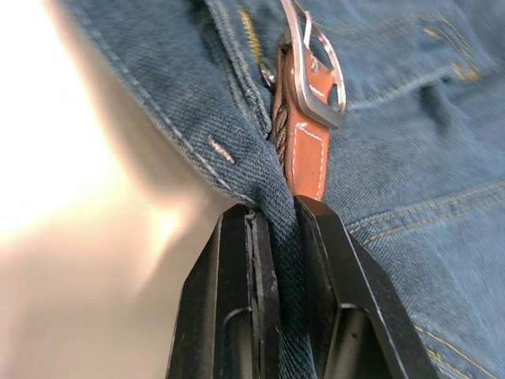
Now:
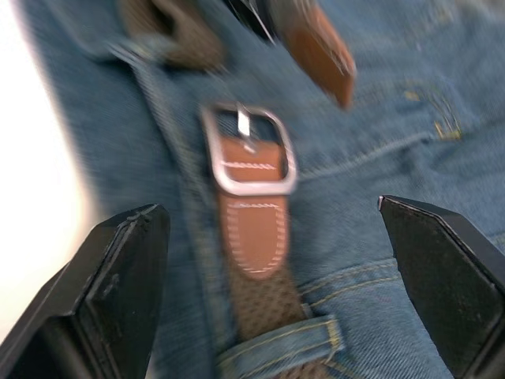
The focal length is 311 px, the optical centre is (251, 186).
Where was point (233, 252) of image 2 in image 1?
moved
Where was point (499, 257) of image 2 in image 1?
on the gripper
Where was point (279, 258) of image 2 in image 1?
moved
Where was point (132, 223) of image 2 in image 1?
on the gripper
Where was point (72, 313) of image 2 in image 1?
on the gripper
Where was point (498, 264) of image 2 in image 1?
on the gripper
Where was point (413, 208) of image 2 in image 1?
on the gripper
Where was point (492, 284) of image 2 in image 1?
on the gripper
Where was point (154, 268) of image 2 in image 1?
on the gripper
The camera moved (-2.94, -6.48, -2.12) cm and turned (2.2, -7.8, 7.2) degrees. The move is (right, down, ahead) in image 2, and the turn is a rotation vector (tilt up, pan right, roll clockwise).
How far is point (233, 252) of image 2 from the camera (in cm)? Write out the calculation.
In image 1: it moved, so can't triangulate
Depth by eye ≈ 11.3 cm
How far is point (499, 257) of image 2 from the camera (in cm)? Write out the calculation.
In image 1: it moves with the camera, so can't triangulate
Depth by eye ≈ 6.2 cm
